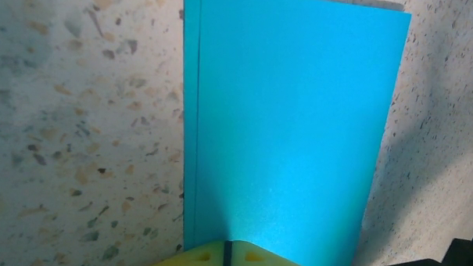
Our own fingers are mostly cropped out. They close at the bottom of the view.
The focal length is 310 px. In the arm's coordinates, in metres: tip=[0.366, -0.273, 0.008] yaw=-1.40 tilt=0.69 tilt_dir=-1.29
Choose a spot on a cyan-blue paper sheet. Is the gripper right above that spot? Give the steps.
Cyan-blue paper sheet: at (291, 75)
Where the gripper would land: (223, 254)
Gap right in the picture ≈ 0.022 m
Gap up in the picture ≈ 0.053 m
Picture right, in the arm's axes = (cos(yaw), sin(yaw)) = (cos(-1.40), sin(-1.40)) = (0.170, -0.985)
Picture up, in the arm's axes = (-sin(yaw), cos(yaw)) = (0.985, 0.170)
Move = gap right × picture right + gap up × picture up = 0.022 × (0.170, -0.985) + 0.053 × (0.985, 0.170) = (0.056, -0.013) m
New position = tip + move = (0.366, -0.273) + (0.056, -0.013) = (0.422, -0.286) m
Length of the move = √(0.056² + (-0.013)²) = 0.057 m
Lined up (within 0.02 m)? 0.057 ≥ 0.02, so no
